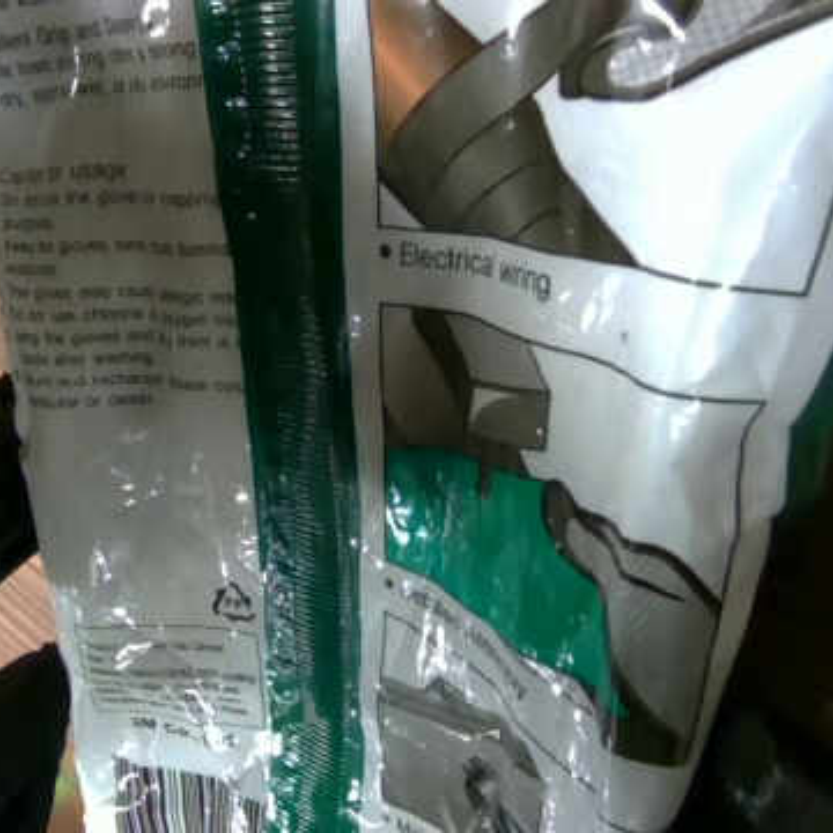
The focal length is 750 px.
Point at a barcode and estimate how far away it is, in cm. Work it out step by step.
Pixel: (151, 797)
Edges: (119, 795), (239, 795)
Size in pixels = 239 - 119 = 120 px
Actual size ≈ 2.3 cm
Distance = focal length · actual size / size in pixels = 750 · 2.3 / 120 = 14.4 cm
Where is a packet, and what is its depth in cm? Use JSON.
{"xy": [450, 255], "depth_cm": 8.3}
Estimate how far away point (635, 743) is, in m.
0.083
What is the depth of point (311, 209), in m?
0.092
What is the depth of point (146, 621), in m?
0.135
